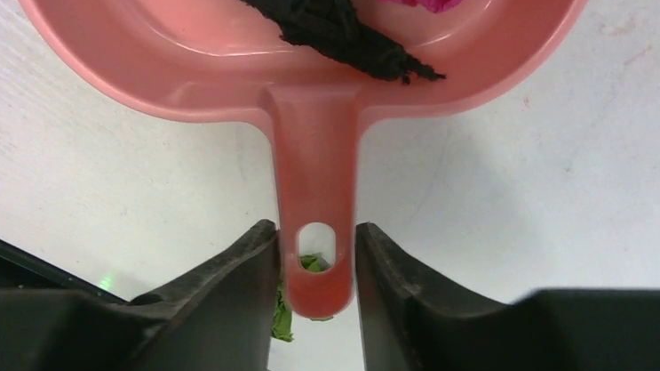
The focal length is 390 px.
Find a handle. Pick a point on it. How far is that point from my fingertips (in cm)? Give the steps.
Where the fingertips would meet: pixel (315, 229), depth ≈ 14.9 cm
Handle: pixel (314, 115), depth ≈ 10.9 cm
Forward = object depth − fingertip depth = 10.9 − 14.9 = -4.0 cm
Right of the fingertips ≈ 0.0 cm
Down from the fingertips ≈ -3.7 cm
Straight-line distance = √(forward² + right² + down²) = √((-4.0)² + 0.0² + (-3.7)²) = 5.4 cm
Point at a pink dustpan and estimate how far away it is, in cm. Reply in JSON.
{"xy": [175, 49], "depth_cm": 12.2}
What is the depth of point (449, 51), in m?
0.123
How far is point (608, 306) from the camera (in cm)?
3.3
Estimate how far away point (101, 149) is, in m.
0.153
